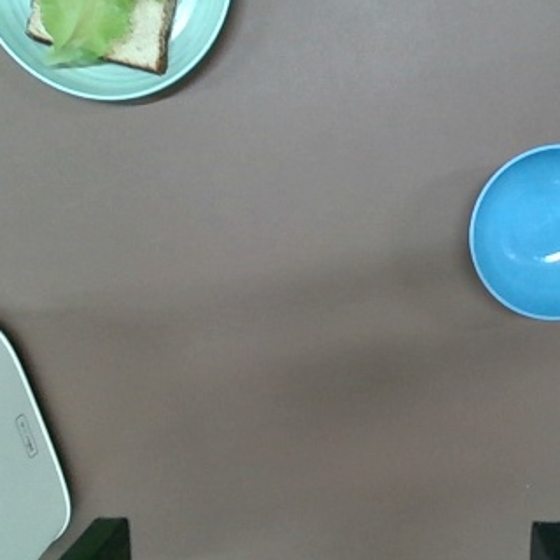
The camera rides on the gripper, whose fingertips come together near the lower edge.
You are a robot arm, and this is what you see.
My fingers reach the blue bowl at 559,219 once I move 15.7cm to the right, 7.7cm up and 39.3cm forward.
